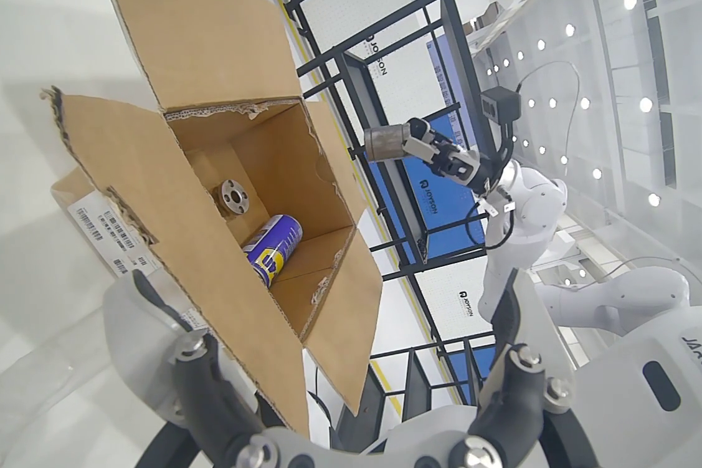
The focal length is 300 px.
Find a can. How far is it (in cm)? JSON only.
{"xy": [268, 250], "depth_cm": 43.4}
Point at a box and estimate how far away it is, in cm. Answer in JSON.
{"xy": [210, 47], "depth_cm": 26.5}
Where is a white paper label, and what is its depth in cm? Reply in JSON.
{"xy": [113, 239], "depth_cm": 26.9}
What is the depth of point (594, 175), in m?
4.71
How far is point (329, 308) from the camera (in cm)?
36.6
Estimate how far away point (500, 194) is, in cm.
46.5
